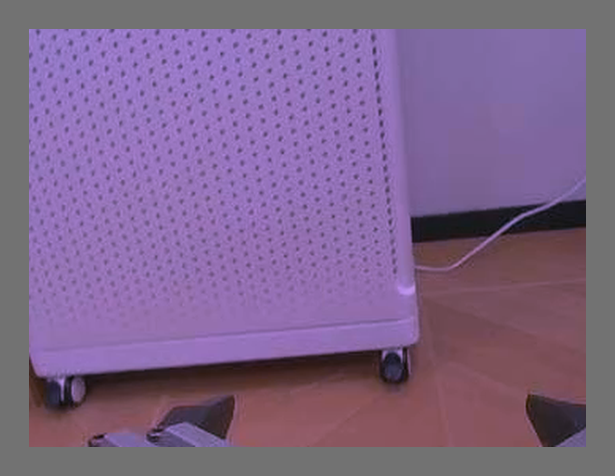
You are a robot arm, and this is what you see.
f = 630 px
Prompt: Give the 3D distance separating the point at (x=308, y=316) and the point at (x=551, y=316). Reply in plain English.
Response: Straight line: 41.7 centimeters.

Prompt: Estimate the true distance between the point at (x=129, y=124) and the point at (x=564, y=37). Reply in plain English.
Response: Somewhere around 82.4 centimeters.

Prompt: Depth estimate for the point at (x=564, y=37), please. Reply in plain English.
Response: The depth is 113.9 centimeters.

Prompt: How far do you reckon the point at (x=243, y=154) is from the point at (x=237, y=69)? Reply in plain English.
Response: approx 10.0 centimeters

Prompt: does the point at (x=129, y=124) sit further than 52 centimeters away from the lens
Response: yes

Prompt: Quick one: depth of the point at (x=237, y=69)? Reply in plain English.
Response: I'd estimate 72.3 centimeters.

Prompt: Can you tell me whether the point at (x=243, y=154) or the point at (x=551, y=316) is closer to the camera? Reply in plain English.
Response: The point at (x=243, y=154) is closest.

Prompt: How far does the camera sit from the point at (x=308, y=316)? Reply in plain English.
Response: Close to 83.5 centimeters.

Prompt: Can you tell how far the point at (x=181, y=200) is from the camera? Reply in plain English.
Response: About 78.9 centimeters.

